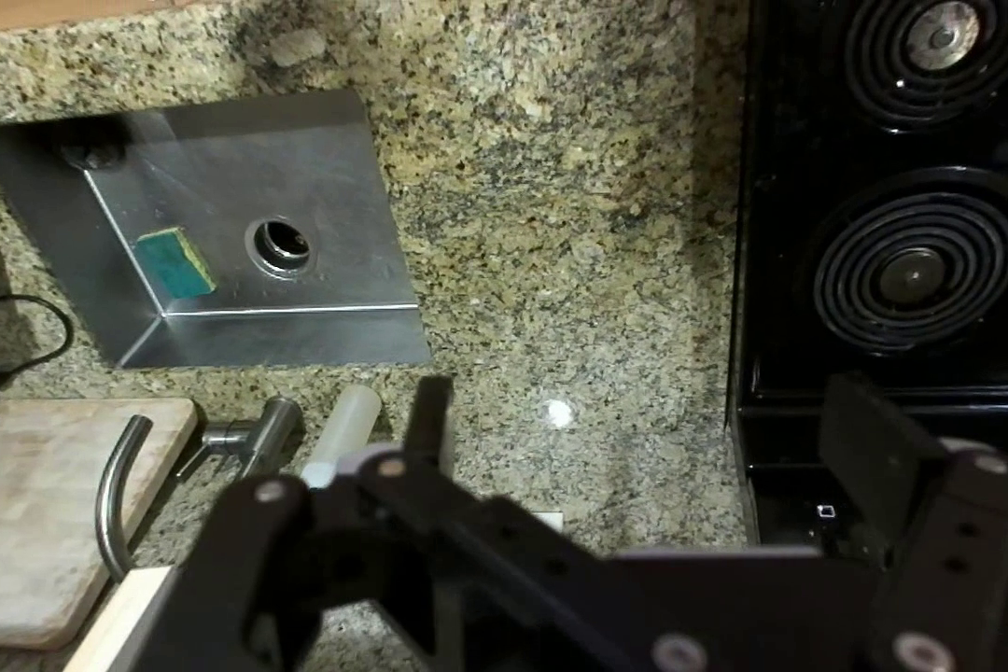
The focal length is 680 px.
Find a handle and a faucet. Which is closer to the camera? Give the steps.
Handle: pixel (110, 528), depth ≈ 72.0 cm
Faucet: pixel (251, 440), depth ≈ 98.2 cm
Comparison: 72.0 < 98.2
Answer: handle
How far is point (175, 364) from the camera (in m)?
1.074
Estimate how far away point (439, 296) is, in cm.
88.9
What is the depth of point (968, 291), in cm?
71.9
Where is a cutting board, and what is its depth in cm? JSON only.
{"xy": [10, 575], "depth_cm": 90.0}
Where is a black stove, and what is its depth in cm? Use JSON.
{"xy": [923, 278], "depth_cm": 71.5}
